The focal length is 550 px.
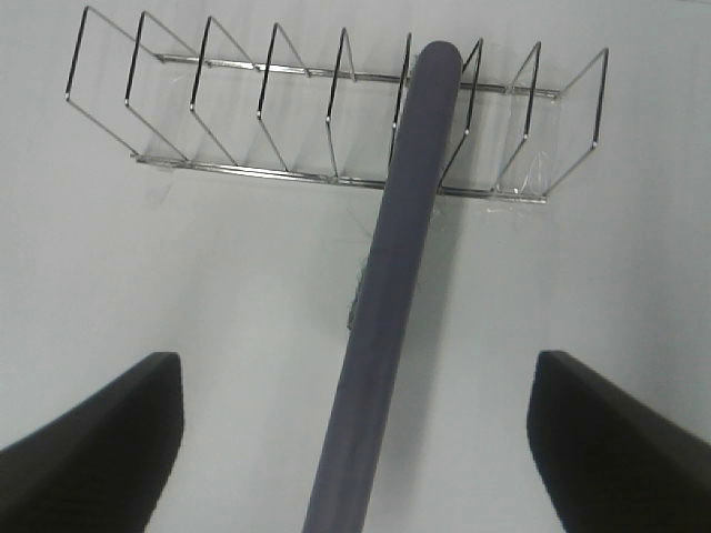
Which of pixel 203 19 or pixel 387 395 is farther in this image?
pixel 203 19

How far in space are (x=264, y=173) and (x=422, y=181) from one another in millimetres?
160

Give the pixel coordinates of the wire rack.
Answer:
(278, 110)

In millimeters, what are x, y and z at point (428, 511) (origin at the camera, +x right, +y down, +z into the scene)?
(50, 181, 384)

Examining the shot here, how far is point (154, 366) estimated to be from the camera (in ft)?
0.346

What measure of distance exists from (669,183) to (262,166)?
29.0 centimetres

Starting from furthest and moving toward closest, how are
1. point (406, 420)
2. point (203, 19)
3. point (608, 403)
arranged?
point (203, 19) → point (406, 420) → point (608, 403)

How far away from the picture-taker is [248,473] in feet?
1.286

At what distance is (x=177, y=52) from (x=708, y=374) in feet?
1.456

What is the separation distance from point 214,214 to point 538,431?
1.090 ft

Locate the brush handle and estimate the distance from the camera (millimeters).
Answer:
(393, 278), 283 millimeters

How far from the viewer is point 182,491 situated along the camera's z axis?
39.3 cm

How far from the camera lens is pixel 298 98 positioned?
0.417 metres

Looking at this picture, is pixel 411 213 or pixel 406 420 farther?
pixel 406 420

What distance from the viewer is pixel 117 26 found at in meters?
0.426

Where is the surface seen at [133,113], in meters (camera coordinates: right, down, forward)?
(-0.166, -0.100, 0.419)

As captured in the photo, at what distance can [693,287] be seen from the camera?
1.271 ft

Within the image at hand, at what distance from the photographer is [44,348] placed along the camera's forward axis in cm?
40.7

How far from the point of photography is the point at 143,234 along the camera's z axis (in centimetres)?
41.1
